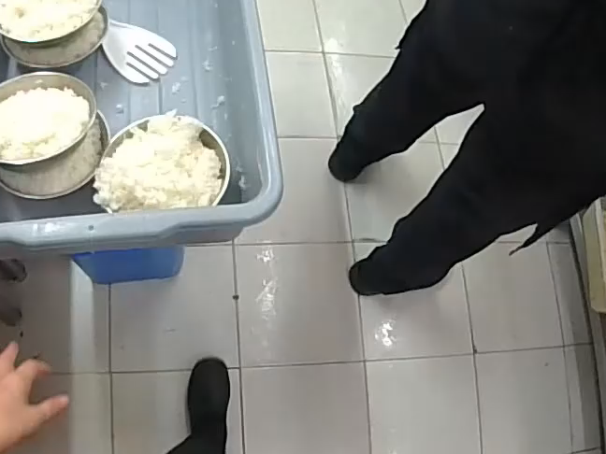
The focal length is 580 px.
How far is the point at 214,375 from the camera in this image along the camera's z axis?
4.000ft

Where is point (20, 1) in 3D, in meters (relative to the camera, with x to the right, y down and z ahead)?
(-0.400, -0.350, 0.734)

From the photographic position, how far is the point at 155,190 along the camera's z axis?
69.2cm

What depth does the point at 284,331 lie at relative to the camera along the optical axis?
51.26 inches

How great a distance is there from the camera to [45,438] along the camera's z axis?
1106mm

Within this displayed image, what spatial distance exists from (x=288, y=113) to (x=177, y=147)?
2.849 ft

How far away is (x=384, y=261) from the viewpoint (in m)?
1.234

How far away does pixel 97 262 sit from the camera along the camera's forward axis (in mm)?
1130

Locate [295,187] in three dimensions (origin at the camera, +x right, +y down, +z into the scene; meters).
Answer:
(-0.019, -0.103, 1.486)

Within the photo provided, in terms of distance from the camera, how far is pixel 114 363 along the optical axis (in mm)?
1202

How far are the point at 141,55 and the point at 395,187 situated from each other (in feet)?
2.641

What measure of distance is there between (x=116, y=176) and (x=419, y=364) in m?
0.923

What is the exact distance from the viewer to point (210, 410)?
115.5cm

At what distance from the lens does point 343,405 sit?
1274 millimetres

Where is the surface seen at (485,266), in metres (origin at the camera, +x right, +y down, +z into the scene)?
(0.484, 0.094, 1.469)
